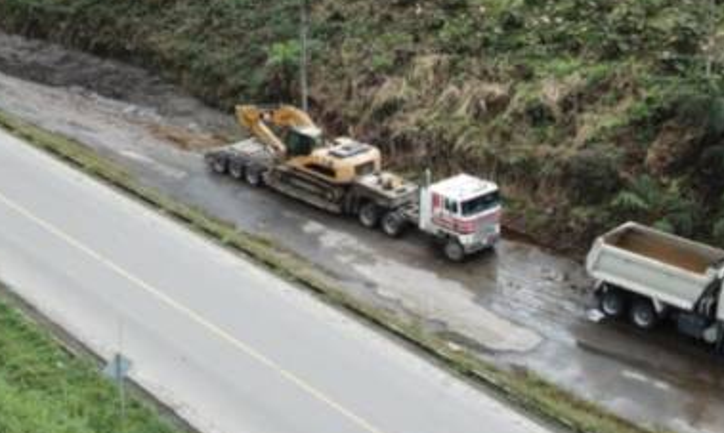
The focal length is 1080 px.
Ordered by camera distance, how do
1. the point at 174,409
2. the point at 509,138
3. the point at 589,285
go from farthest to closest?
1. the point at 509,138
2. the point at 589,285
3. the point at 174,409

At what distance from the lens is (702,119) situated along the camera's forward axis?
2965 centimetres

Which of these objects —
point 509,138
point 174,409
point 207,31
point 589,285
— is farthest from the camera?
point 207,31

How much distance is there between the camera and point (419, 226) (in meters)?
30.2

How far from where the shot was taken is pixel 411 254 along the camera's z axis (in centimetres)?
2983

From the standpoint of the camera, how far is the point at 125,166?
35505mm

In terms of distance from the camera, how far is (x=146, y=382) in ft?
76.4

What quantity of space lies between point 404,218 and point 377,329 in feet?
17.8

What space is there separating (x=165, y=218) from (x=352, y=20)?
13.8 meters

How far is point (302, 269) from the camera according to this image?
2849cm

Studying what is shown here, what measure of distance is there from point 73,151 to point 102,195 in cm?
427

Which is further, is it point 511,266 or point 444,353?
point 511,266

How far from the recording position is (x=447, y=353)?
2454 cm

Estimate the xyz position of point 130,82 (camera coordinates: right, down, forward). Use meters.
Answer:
(-9.50, -5.49, 44.09)

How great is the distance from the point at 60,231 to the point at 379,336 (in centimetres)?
1012

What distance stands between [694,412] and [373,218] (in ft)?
35.9

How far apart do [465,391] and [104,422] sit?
7.42 m

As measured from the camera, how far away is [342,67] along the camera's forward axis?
3871 centimetres

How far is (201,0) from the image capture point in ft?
152

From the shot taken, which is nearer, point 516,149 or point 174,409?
point 174,409

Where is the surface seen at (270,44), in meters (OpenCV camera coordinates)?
(-3.56, -6.67, 41.62)

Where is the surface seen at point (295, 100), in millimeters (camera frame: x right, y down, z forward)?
(-2474, -4306, 39771)

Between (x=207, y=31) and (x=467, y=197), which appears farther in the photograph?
(x=207, y=31)
